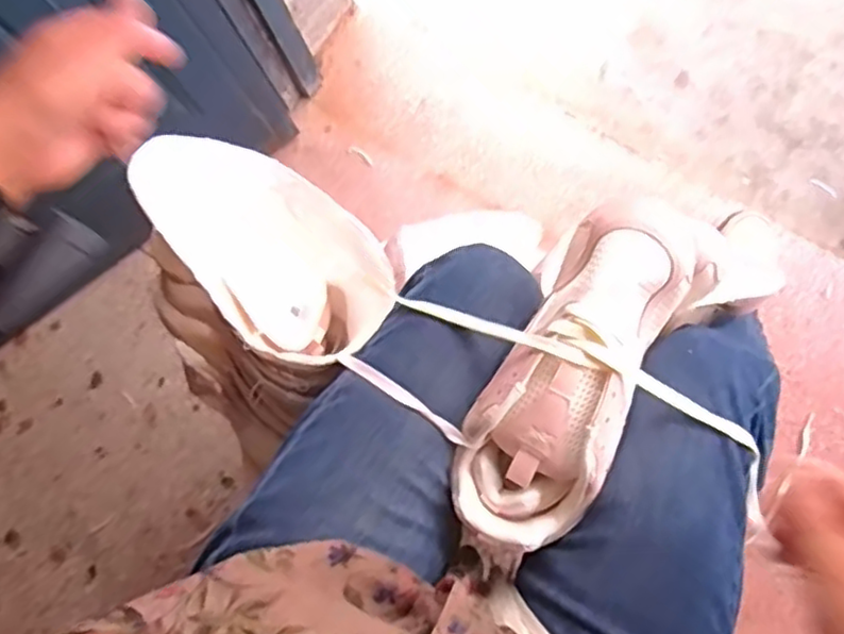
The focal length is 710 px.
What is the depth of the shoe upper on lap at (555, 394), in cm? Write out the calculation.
Opposite edges: (656, 207), (487, 541)
Real span: about 24.8 cm
Span in pixels = sqrt((656 - 487)^2 + (541 - 207)^2) = 374 px
Distance from the camera = focal length * real span / span in pixels = 710 * 24.8 / 374 = 47.1 cm
